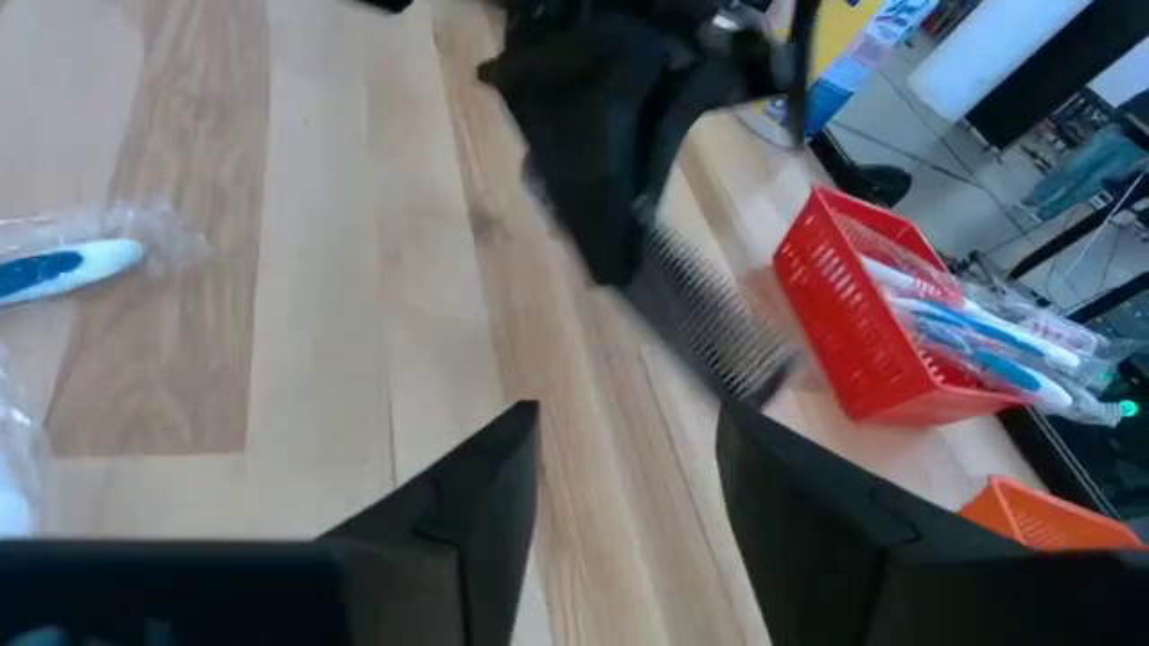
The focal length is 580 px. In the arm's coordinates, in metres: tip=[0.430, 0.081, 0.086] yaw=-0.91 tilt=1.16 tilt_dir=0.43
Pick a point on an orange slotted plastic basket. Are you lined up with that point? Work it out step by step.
Orange slotted plastic basket: pixel (1034, 514)
Where the gripper would land if it went straight down: (462, 583)
Error right in the picture: about 0.259 m
Error up in the picture: about 0.057 m
Picture right, in the arm's axes = (cos(yaw), sin(yaw)) = (cos(-0.91), sin(-0.91)) = (0.614, -0.790)
Picture up, in the arm's axes = (-sin(yaw), cos(yaw)) = (0.790, 0.614)
Move = error right * picture right + error up * picture up = 0.259 * (0.614, -0.790) + 0.057 * (0.790, 0.614) = (0.204, -0.170) m
New position = tip + move = (0.430, 0.081) + (0.204, -0.170) = (0.634, -0.089) m
Distance to move = sqrt(0.204^2 + (-0.170)^2) = 0.266 m
Lined up (within 0.02 m)? 0.266 >= 0.02, so no
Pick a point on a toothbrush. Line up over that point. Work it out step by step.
Toothbrush: pixel (54, 271)
Where the gripper would land if it went straight down: (462, 583)
Error right in the picture: about -0.132 m
Error up in the picture: about 0.061 m
Picture right, in the arm's axes = (cos(yaw), sin(yaw)) = (cos(-0.91), sin(-0.91)) = (0.614, -0.790)
Picture up, in the arm's axes = (-sin(yaw), cos(yaw)) = (0.790, 0.614)
Move = error right * picture right + error up * picture up = -0.132 * (0.614, -0.790) + 0.061 * (0.790, 0.614) = (-0.033, 0.142) m
New position = tip + move = (0.430, 0.081) + (-0.033, 0.142) = (0.397, 0.223) m
Distance to move = sqrt((-0.033)^2 + 0.142^2) = 0.146 m
Lined up to begin with (within 0.02 m)? 0.146 >= 0.02, so no
